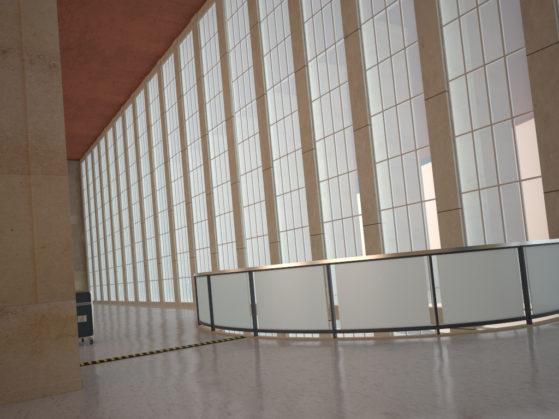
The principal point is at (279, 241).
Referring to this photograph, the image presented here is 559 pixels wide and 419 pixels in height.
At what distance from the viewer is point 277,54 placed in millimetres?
21939

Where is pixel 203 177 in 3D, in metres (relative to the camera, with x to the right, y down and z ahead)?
(-4.58, -3.85, 29.27)

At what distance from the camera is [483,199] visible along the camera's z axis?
1352 centimetres

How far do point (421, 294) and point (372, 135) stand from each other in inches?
336

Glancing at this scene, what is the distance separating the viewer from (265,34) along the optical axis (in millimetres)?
22719

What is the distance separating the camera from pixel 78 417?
6.15 m

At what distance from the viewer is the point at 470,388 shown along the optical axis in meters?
5.85

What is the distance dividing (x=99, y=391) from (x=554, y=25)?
12.7 m

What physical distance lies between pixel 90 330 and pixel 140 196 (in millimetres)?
27295

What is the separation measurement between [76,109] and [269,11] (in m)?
26.9

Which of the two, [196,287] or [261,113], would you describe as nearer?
[196,287]

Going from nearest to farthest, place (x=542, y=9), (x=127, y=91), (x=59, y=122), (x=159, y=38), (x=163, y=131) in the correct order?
(x=59, y=122) < (x=542, y=9) < (x=159, y=38) < (x=163, y=131) < (x=127, y=91)

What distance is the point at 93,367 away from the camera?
9772mm

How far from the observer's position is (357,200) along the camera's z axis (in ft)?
58.7

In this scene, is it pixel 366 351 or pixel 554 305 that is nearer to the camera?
pixel 366 351

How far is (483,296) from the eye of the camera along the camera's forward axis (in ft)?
32.6

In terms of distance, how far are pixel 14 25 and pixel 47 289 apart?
434 cm

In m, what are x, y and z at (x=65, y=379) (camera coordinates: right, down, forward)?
(-3.43, 2.21, 7.73)

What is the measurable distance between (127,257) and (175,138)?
1558cm

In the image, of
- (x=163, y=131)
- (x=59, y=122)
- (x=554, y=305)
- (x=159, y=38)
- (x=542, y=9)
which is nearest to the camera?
(x=59, y=122)

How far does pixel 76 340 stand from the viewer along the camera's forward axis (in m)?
7.87

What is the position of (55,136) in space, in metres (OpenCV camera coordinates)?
(-3.71, -1.73, 8.01)

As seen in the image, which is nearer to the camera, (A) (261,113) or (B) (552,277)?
(B) (552,277)
